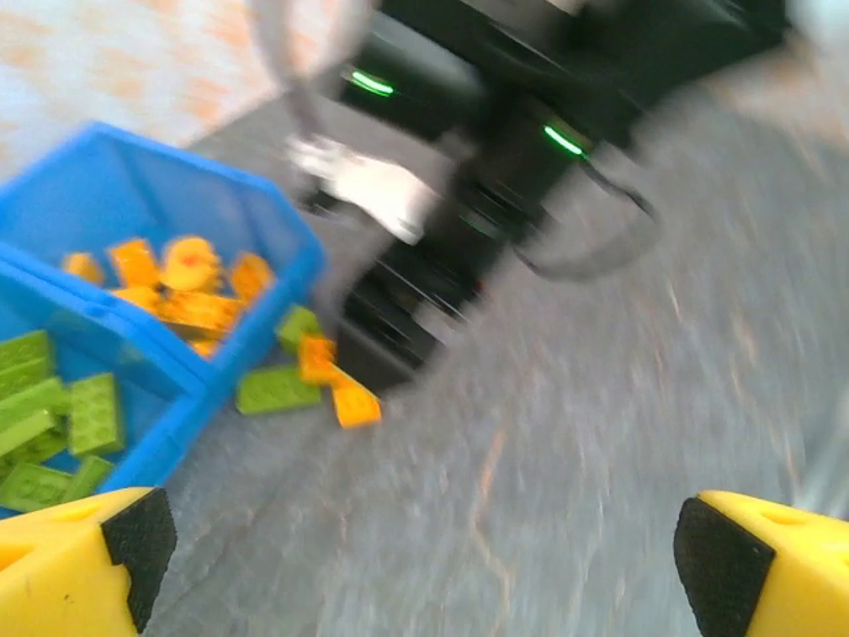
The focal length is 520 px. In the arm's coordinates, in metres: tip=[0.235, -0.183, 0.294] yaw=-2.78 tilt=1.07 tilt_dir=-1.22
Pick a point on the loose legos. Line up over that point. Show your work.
Loose legos: pixel (276, 389)
Where the gripper would land: (423, 636)
Gap right in the image ≈ -0.119 m
Gap up in the image ≈ 0.170 m
Image right, in the arm's axes = (cos(yaw), sin(yaw)) = (cos(-2.78), sin(-2.78)) = (-0.935, -0.354)
Image up, in the arm's axes = (-sin(yaw), cos(yaw)) = (0.354, -0.935)
Move = gap right × image right + gap up × image up = -0.119 × (-0.935, -0.354) + 0.170 × (0.354, -0.935) = (0.171, -0.117) m
Goal = tip + move = (0.235, -0.183) + (0.171, -0.117) = (0.406, -0.300) m
Length of the move = √(0.171² + (-0.117)²) = 0.207 m
Already lined up (within 0.02 m)? 0.207 ≥ 0.02, so no
